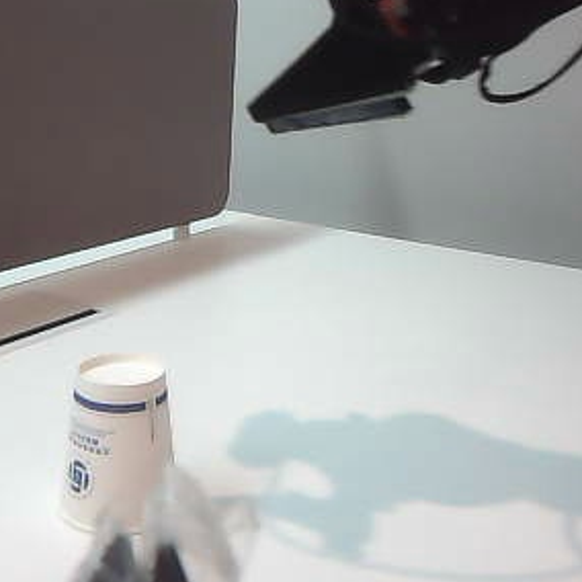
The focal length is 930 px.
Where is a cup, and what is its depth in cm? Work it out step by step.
Position in the image: (117, 455)
Edge pixels: (112, 521), (128, 356)
Size in pixels = sqrt((128 - 112)^2 + (521 - 356)^2) = 166 px
Real size: about 9.4 cm
Depth = focal length * real size / size in pixels = 930 * 9.4 / 166 = 52.7 cm
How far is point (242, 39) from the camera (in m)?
1.580
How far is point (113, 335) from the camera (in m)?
0.862
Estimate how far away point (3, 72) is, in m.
0.944
